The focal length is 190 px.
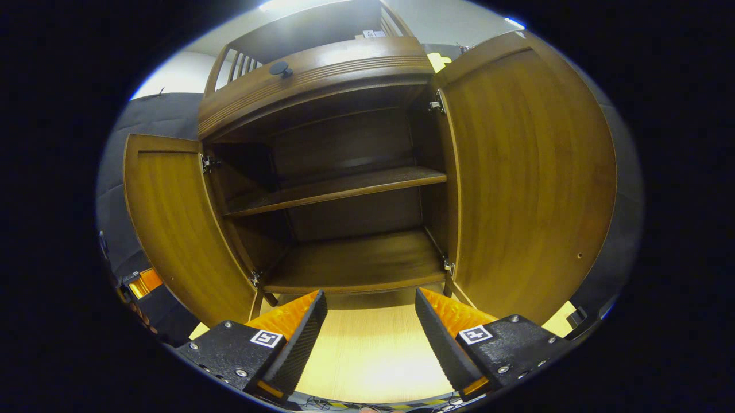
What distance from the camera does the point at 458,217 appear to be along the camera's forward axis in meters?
0.307

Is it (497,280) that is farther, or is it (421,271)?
(421,271)

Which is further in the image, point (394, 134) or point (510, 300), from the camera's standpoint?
point (394, 134)

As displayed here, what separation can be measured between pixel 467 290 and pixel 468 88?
399mm

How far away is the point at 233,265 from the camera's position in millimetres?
353

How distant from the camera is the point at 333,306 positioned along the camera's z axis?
481 millimetres

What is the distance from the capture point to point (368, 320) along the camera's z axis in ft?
1.355

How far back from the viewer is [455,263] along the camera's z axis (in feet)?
1.118

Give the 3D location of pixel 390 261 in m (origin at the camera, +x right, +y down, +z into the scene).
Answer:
(0.063, 0.168, 0.514)

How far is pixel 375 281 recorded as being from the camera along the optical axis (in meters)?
0.438

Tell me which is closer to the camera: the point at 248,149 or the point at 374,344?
the point at 374,344

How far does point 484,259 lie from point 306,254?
22.10 inches

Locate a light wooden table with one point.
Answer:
[367,361]

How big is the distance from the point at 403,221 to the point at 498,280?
1.639ft

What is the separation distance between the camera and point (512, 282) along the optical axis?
165 millimetres

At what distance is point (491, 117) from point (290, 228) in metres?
0.738

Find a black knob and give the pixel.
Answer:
(279, 69)

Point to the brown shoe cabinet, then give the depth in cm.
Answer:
[321, 74], 24.4 cm

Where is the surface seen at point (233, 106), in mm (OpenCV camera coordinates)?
(-299, -262, 257)

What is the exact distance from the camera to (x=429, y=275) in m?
0.419
